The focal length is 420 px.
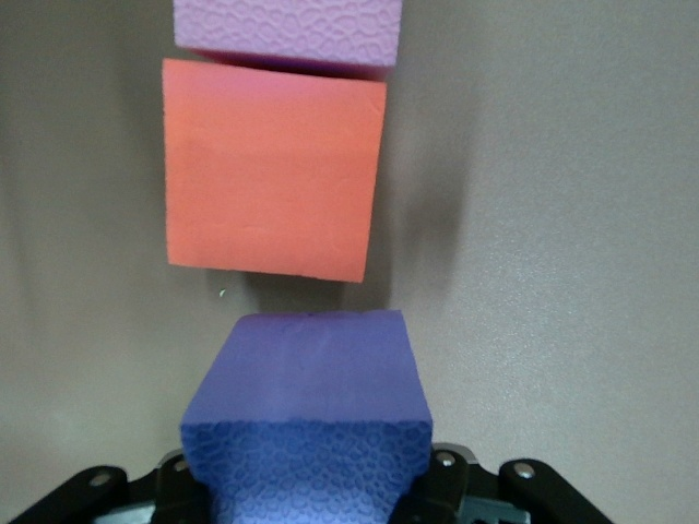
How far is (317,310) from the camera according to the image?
0.204 meters

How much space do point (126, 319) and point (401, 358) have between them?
169 millimetres

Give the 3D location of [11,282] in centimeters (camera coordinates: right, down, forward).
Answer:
(-18.7, 1.0, 23.0)

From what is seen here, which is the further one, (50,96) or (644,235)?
(50,96)

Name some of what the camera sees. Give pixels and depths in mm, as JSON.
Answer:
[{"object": "purple block", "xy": [310, 419], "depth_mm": 96}]

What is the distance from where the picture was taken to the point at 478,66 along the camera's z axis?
16.2 centimetres

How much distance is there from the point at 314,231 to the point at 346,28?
58 millimetres

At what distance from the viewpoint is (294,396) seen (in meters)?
0.104

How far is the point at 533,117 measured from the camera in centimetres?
16.4

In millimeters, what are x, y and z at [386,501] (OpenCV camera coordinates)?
(8, 58, 102)

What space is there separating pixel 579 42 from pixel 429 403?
167mm

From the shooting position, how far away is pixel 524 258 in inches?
7.12

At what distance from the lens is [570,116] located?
6.38 inches

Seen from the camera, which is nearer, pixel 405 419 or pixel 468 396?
pixel 405 419

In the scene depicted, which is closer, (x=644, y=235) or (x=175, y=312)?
(x=644, y=235)

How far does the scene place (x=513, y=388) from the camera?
0.199 metres

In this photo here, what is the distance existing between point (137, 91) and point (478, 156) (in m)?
0.153

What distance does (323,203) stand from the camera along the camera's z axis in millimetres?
130
